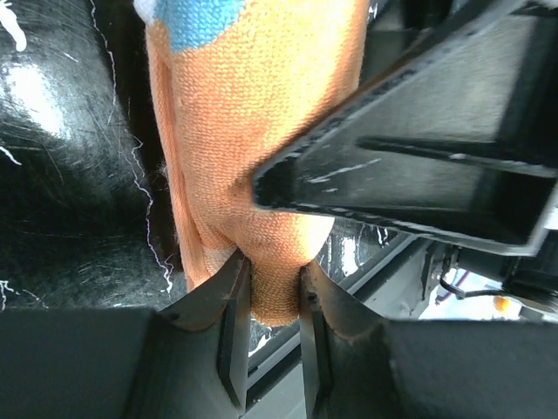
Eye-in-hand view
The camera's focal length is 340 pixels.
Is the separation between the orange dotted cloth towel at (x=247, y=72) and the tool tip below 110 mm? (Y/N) Y
